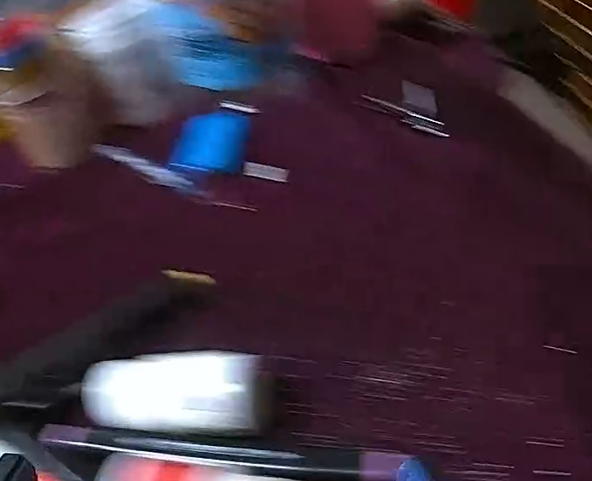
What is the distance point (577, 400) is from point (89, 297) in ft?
0.850

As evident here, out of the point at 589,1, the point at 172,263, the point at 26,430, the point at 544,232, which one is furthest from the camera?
the point at 589,1

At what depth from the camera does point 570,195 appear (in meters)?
0.263

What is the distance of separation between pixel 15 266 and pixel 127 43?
0.640ft

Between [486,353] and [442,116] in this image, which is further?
[442,116]

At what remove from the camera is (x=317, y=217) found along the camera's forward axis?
0.295 meters

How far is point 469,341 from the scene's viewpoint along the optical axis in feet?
0.712

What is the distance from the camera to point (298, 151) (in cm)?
34.6

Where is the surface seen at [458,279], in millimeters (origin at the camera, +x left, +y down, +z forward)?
(-78, 16, 243)

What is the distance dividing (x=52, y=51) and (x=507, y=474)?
40.7cm

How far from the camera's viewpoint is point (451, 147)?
0.313m

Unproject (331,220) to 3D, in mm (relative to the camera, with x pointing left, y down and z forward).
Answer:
(-20, -11, 291)

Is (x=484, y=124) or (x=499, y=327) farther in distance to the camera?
(x=484, y=124)

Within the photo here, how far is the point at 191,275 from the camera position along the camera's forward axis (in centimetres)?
28.0

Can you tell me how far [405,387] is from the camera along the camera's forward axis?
0.207 m

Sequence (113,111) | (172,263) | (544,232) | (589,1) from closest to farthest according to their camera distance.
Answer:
1. (544,232)
2. (172,263)
3. (113,111)
4. (589,1)

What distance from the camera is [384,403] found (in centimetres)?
20.3

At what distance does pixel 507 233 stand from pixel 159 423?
0.190 meters

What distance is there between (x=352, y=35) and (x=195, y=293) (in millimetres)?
253

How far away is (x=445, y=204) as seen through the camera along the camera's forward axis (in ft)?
0.923

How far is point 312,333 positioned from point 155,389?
7.8 cm

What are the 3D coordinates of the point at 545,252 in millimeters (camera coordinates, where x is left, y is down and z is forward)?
(-124, 2, 240)

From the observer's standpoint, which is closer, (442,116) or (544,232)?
(544,232)
